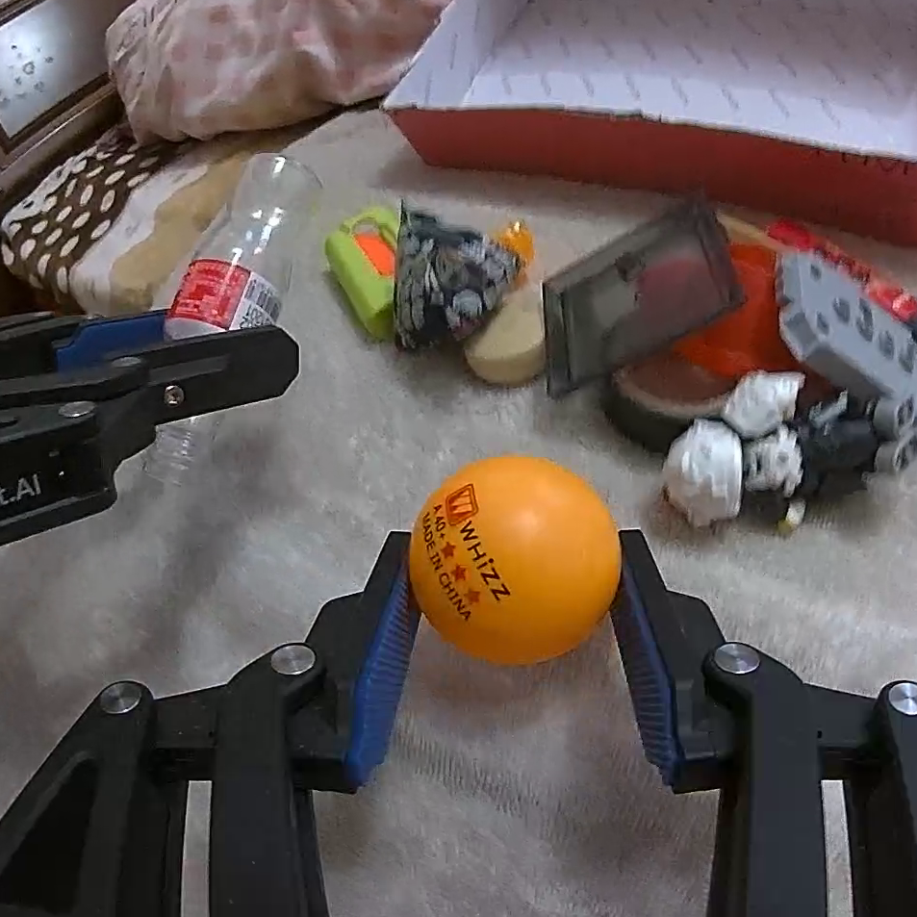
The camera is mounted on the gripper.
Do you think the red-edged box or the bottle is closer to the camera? The bottle
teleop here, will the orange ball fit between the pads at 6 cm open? Yep
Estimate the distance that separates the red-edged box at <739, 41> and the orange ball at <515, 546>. Roughly 31.2 cm
